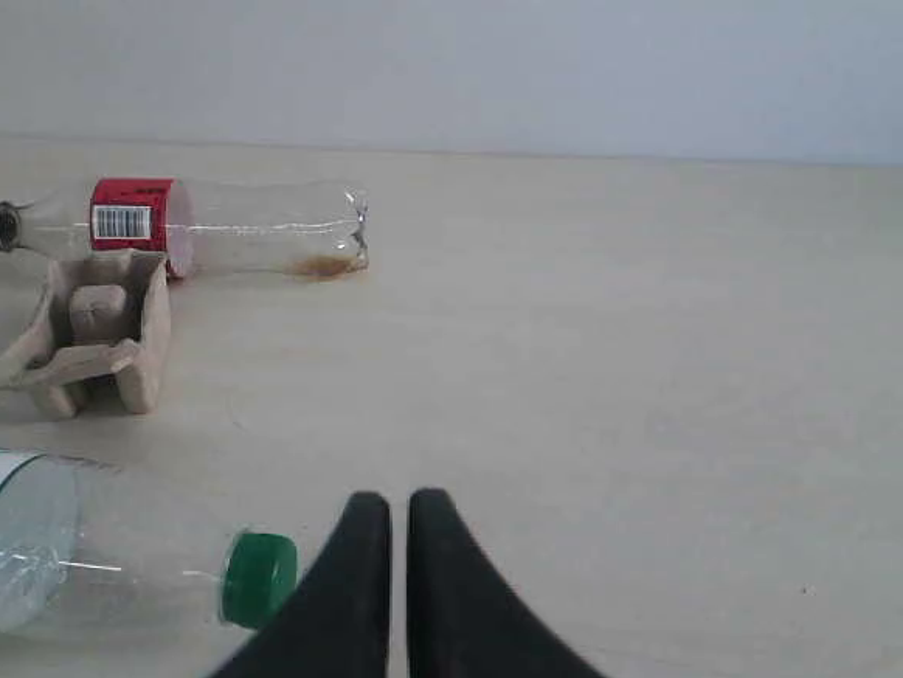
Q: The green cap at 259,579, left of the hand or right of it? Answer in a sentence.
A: For the green cap at 259,579, it's left.
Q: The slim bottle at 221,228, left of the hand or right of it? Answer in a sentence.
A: For the slim bottle at 221,228, it's left.
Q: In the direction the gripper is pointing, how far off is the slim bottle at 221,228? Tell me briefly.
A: Still 386mm.
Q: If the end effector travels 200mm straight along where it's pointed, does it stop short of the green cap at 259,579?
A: no
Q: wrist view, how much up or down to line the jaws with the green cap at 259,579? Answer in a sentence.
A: Go 98mm down.
